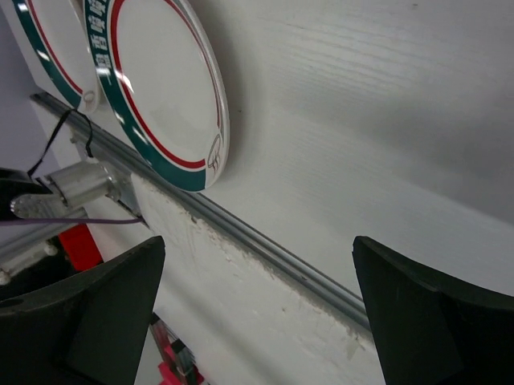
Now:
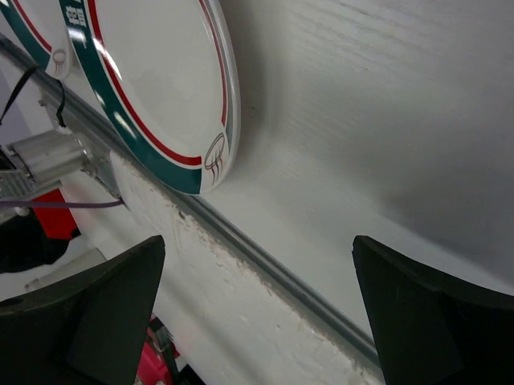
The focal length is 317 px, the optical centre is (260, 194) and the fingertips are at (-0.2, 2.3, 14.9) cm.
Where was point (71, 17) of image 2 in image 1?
[99, 62]
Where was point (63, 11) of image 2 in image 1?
[93, 58]
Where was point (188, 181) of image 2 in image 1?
[194, 181]
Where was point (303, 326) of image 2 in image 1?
[302, 302]
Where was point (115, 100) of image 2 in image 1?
[131, 118]
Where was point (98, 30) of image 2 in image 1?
[119, 65]
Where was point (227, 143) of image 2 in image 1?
[222, 140]
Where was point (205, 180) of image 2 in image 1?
[208, 177]
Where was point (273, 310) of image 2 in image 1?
[277, 295]
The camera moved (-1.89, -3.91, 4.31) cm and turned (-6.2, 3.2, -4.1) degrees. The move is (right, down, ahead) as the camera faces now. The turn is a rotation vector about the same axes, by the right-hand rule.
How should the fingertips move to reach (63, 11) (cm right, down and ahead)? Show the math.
Same point in image 1: (93, 58)
Lens distortion: small
Without the rotation = (93, 58) rotated by (6.2, -3.2, 4.1) degrees = (72, -4)
Parallax in y = -4 - 11 = -15 px
Pixels from centre = -4 - 194 = -198 px
Depth = (focal length × move down - pixels from centre × move ahead) / parallax = (317 × (-3.91) - (-198) × 4.31) / (-15) = (-1239.47 - (-853.38)) / (-15) = -386.09 / (-15) = 25.7 cm
Right of the camera ≈ -16.2 cm
Down from the camera ≈ -15.0 cm
Offset = (right, down, depth) - fingertips = (-16.2, -15.0, 25.7) - (-0.2, 2.3, 14.9) = (-16.0, -17.3, 10.8) cm
Would closing now pinch that exact spot? no
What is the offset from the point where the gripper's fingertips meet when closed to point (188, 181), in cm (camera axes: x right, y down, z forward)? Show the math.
Same point in image 1: (194, 181)
Lens distortion: small
Without the rotation = (194, 181) rotated by (6.2, -3.2, 4.1) degrees = (177, 140)
Parallax in y = 140 - 181 = -41 px
Pixels from centre = 140 - 194 = -54 px
Depth = (focal length × move down - pixels from centre × move ahead) / parallax = (317 × (-3.91) - (-54) × 4.31) / (-41) = (-1239.47 - (-232.74)) / (-41) = -1006.73 / (-41) = 24.6 cm
Right of the camera = (x - centre x) × depth / focal length = (188 - 260) × 24.6 / 317 = -5.6 cm
Down from the camera = (y - centre y) × depth / focal length = (181 - 194) × 24.6 / 317 = -1.0 cm
Offset = (right, down, depth) - fingertips = (-5.6, -1.0, 24.6) - (-0.2, 2.3, 14.9) = (-5.4, -3.3, 9.7) cm
Would closing now pinch that exact spot? no
